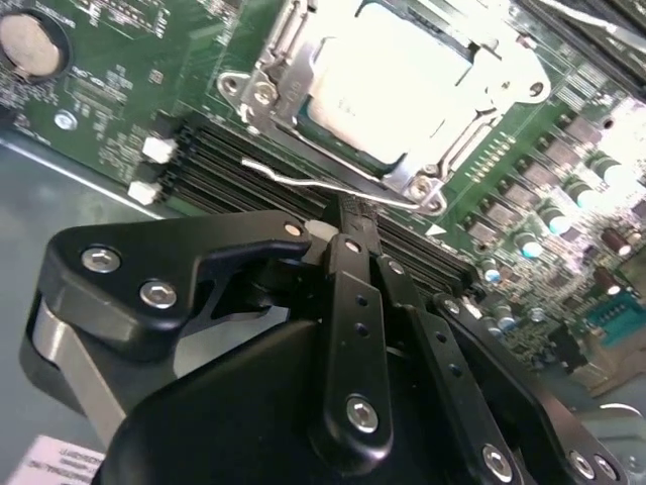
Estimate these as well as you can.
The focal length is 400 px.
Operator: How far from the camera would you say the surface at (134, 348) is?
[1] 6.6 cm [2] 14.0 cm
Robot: [1]
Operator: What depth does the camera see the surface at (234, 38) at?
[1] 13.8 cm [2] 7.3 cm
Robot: [1]
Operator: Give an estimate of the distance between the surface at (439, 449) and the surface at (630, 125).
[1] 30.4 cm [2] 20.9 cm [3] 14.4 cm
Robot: [3]
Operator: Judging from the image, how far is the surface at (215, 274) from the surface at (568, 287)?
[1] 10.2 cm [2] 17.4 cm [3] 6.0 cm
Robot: [2]
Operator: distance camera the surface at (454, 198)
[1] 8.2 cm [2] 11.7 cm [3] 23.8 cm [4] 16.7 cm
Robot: [4]
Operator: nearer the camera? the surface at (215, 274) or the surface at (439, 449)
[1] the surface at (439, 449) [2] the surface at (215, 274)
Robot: [1]
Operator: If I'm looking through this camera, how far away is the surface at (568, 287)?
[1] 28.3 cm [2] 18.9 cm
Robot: [2]
